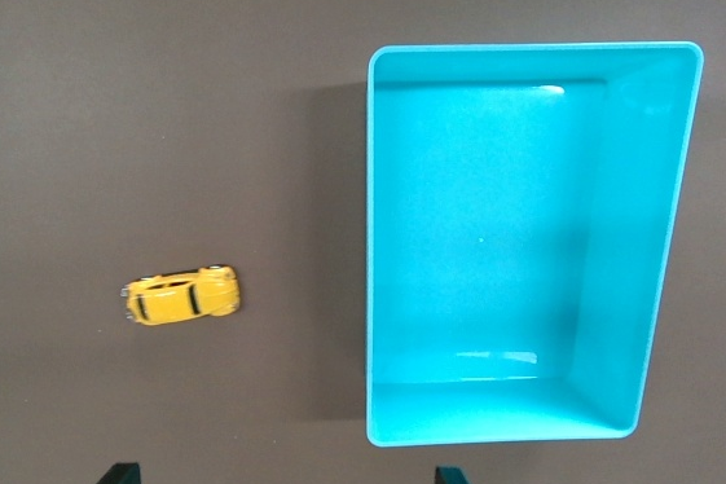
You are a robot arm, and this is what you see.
Input: Which half of the picture (right or left) would you mask so that the yellow beetle car at (174, 297) stays visible?
Output: Right
Input: Set down on a tray, which would leave more free space on it, the turquoise rectangular plastic bin at (527, 163) or the yellow beetle car at (174, 297)?
Output: The yellow beetle car
Input: Would a photo of the turquoise rectangular plastic bin at (527, 163) taken from the same distance as one of the yellow beetle car at (174, 297) show it larger?
Output: Yes
